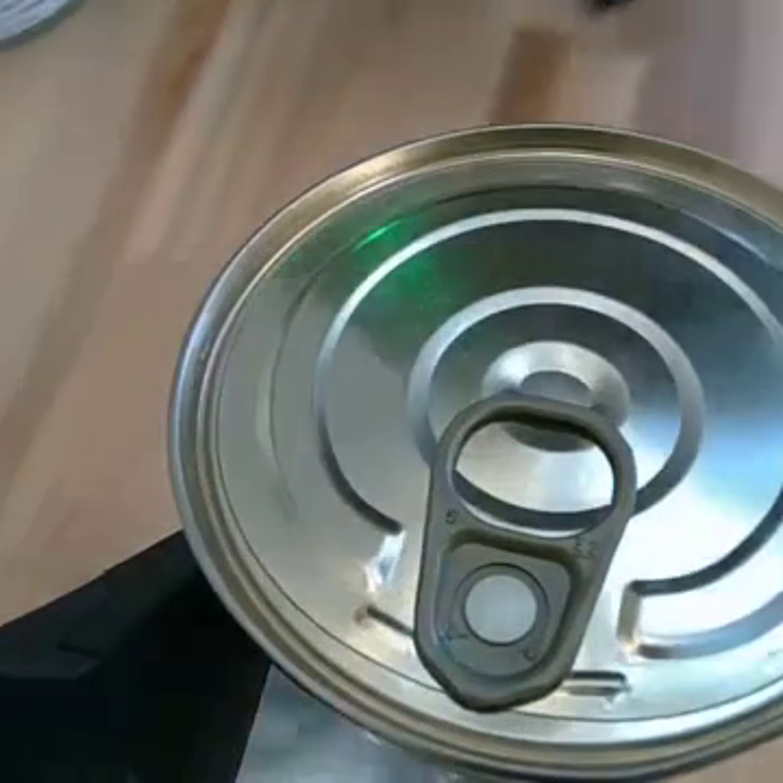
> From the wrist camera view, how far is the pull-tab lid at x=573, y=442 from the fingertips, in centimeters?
3 cm.
